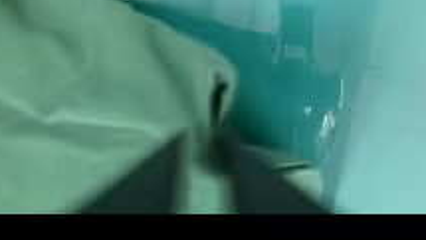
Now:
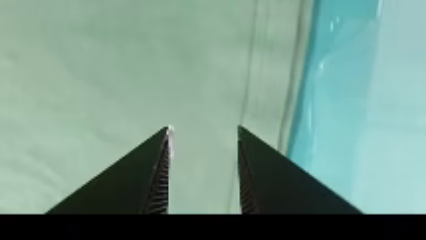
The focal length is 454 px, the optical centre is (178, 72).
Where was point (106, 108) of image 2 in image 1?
out of view
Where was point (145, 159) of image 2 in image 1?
on the gripper
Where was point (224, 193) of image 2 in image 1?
out of view
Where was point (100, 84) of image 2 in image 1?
out of view
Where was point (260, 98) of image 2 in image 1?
out of view
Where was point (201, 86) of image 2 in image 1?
out of view
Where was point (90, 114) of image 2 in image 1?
out of view
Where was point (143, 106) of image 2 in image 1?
out of view
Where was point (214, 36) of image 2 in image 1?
out of view
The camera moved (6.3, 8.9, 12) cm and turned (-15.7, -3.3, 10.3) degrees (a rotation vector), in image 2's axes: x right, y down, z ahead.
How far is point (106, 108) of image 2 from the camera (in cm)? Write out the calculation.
Same point in image 1: out of view, so can't triangulate
Estimated depth ≈ 30.2 cm
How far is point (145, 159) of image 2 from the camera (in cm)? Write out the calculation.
Same point in image 1: it moves with the camera, so can't triangulate
Estimated depth ≈ 13.7 cm
